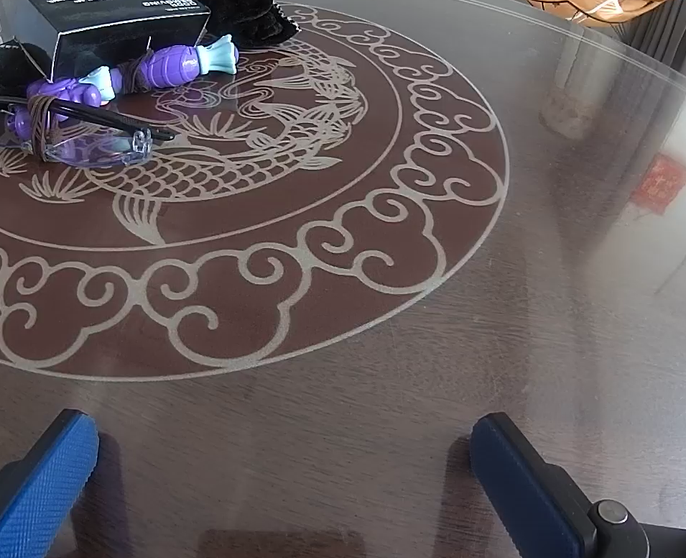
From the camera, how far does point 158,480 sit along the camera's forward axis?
3.80 inches

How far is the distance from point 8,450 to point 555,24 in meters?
0.532

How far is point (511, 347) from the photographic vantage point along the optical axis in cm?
13.2

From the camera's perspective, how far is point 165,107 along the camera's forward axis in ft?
0.633

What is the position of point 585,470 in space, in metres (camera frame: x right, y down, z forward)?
(0.074, 0.055, 0.109)

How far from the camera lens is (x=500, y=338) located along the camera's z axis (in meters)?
0.134

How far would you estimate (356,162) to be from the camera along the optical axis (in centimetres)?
17.7

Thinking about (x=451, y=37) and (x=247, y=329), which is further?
(x=451, y=37)

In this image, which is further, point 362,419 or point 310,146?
point 310,146

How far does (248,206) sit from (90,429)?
0.309 feet

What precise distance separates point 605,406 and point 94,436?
15.3 cm

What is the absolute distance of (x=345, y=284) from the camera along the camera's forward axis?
140mm

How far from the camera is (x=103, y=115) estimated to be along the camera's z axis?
5.92 inches

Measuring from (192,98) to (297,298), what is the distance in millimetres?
130

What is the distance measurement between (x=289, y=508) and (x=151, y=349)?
0.060m

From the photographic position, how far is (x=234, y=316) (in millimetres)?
128

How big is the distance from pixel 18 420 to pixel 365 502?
10.0 centimetres

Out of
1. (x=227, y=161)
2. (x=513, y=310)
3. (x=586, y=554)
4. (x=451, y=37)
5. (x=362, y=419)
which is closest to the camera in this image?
(x=586, y=554)

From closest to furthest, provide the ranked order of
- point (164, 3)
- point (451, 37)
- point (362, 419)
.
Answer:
point (362, 419), point (164, 3), point (451, 37)

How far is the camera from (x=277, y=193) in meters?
0.161

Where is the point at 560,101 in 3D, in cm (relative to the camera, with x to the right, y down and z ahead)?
(14.5, -11.4, 24.8)

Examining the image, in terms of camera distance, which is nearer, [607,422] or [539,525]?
[539,525]

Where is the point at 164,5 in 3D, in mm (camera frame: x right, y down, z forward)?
(-91, -150, 192)
